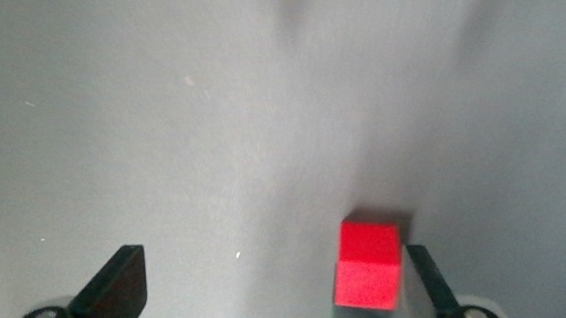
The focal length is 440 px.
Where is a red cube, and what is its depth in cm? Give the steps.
Position in the image: (370, 247)
Edges: (365, 308), (372, 224)
Apparent span = sqrt((372 - 365)**2 + (308 - 224)**2) = 84 px
Actual span ~ 4.8 cm
Distance from the camera = focal length * actual span / apparent span = 440 * 4.8 / 84 = 25.1 cm
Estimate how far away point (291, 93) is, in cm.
24.5
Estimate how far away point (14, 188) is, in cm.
30.0
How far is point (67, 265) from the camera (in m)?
0.32
